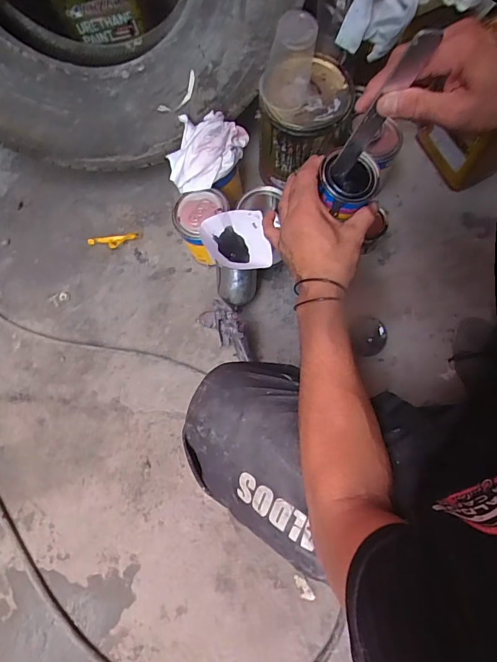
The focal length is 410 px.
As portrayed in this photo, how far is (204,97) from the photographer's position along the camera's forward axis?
29.32 inches

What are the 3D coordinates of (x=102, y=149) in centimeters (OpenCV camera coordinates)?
(-28.5, -35.5, 80.6)

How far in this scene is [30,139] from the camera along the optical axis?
775mm

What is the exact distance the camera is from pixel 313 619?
2.285 ft

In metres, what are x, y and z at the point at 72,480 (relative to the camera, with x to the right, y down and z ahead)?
(-0.323, 0.275, 0.757)

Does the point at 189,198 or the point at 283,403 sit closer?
the point at 283,403

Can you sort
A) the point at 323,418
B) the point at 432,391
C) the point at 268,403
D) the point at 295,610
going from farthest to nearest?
the point at 432,391
the point at 295,610
the point at 268,403
the point at 323,418

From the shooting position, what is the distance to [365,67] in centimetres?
73.6

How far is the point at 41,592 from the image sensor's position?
2.344 feet

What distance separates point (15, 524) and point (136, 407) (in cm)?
28.6

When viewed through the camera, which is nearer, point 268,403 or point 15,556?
point 268,403

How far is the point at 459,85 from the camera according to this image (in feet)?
1.163

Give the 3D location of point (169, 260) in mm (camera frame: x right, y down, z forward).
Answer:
(-169, -151, 887)

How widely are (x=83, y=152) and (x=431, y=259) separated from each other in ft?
2.388

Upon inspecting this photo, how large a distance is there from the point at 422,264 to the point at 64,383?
30.15 inches

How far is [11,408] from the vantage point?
2.607ft

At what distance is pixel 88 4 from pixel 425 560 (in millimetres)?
1032

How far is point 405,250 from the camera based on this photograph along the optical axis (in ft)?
2.788

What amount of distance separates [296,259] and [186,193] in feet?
1.221

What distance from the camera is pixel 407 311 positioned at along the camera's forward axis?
813 mm

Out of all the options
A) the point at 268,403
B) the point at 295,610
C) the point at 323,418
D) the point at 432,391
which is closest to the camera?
the point at 323,418

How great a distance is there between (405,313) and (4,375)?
0.816m

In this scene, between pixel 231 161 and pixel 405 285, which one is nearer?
pixel 231 161
